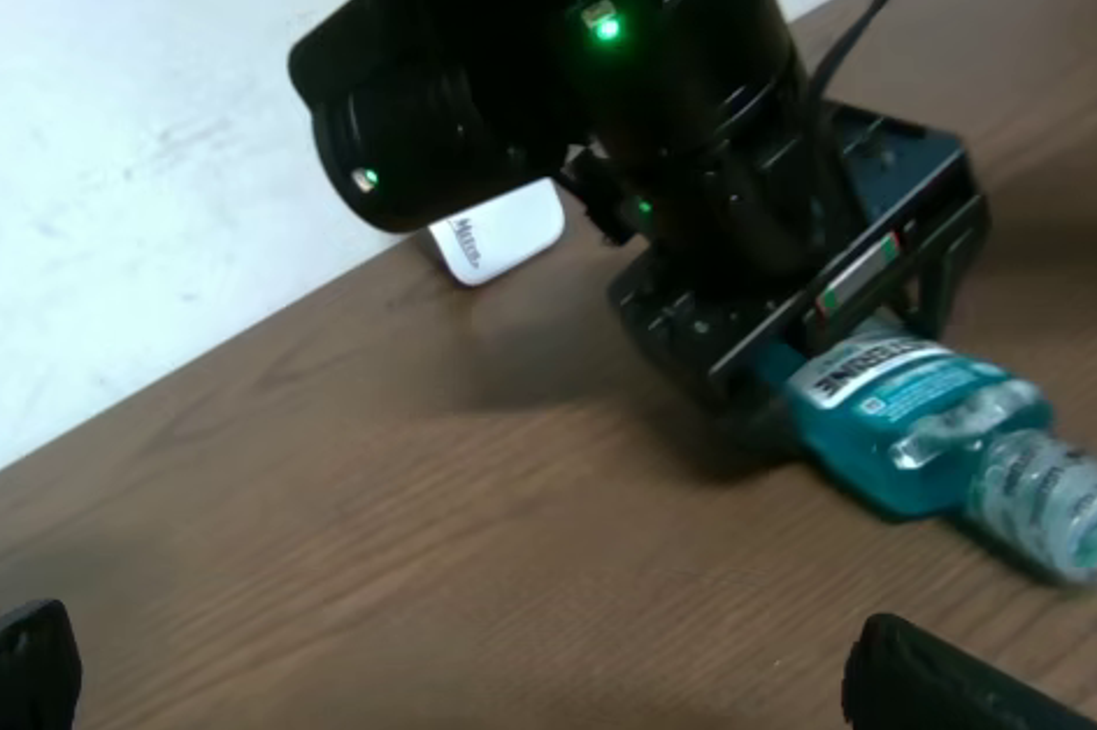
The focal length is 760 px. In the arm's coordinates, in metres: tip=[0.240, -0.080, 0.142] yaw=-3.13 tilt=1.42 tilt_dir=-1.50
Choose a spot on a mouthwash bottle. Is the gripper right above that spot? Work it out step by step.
Mouthwash bottle: pixel (926, 426)
Going straight down, the gripper lands: below the picture
Gap right in the picture ≈ 0.110 m
Gap up in the picture ≈ 0.125 m
Picture right, in the arm's axes = (cos(yaw), sin(yaw)) = (cos(-3.13), sin(-3.13)) = (-1.000, -0.012)
Picture up, in the arm's axes = (-sin(yaw), cos(yaw)) = (0.012, -1.000)
Move = gap right * picture right + gap up * picture up = 0.110 * (-1.000, -0.012) + 0.125 * (0.012, -1.000) = (-0.108, -0.126) m
New position = tip + move = (0.240, -0.080) + (-0.108, -0.126) = (0.132, -0.206) m
Distance to move = sqrt((-0.108)^2 + (-0.126)^2) = 0.166 m
Lined up (within 0.02 m)? 0.166 >= 0.02, so no
